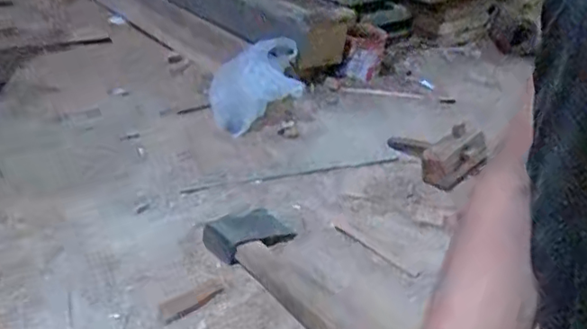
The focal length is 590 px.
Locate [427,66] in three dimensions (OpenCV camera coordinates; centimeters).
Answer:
(28.9, -21.1, 128.1)

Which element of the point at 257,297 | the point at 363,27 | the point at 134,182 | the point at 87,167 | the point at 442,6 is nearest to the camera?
the point at 257,297

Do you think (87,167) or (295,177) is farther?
(87,167)

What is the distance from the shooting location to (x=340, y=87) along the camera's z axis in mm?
1112

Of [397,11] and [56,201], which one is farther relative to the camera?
[397,11]

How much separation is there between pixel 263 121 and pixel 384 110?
0.918 feet

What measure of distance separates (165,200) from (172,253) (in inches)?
4.48

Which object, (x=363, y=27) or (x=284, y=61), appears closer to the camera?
(x=284, y=61)

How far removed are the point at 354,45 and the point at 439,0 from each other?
31.9 centimetres

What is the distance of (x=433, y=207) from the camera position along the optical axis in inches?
33.16

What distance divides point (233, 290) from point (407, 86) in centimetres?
68.0

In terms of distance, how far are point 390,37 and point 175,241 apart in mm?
702

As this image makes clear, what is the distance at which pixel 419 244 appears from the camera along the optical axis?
775 mm

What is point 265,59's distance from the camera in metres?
0.992

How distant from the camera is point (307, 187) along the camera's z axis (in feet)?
2.824

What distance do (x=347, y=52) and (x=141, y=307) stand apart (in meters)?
0.676

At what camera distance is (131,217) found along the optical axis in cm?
78.9

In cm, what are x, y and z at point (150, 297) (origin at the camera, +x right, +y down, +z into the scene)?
(-15.8, 14.8, 65.6)

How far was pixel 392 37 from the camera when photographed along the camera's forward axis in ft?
4.051

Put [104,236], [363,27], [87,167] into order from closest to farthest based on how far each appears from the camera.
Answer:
[104,236] → [87,167] → [363,27]

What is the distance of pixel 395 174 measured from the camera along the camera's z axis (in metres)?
0.905

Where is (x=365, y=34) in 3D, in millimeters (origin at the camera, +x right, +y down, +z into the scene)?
(143, -260, 1183)

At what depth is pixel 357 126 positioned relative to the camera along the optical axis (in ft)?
3.518
